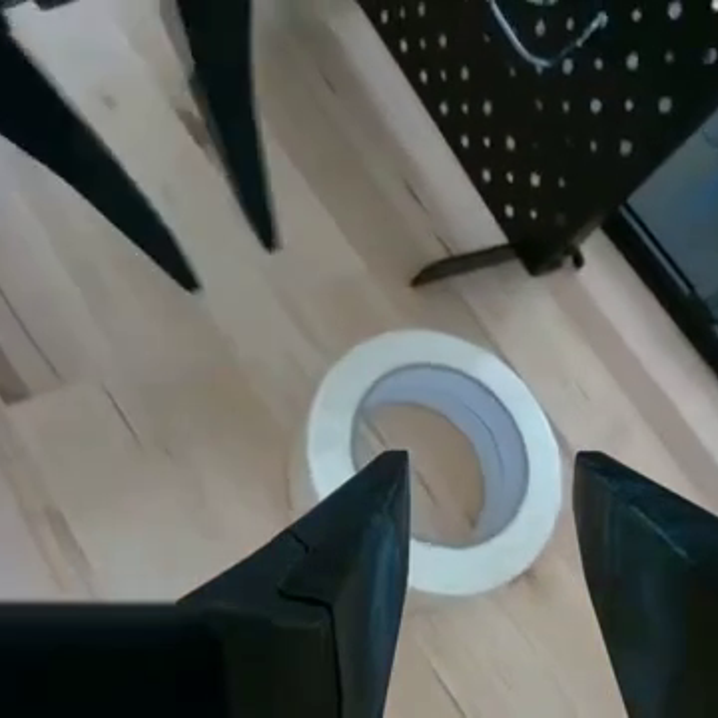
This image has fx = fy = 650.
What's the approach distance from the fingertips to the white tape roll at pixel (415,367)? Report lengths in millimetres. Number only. 167
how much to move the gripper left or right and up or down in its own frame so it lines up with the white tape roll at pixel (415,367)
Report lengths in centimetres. left 2.0, down 4.6
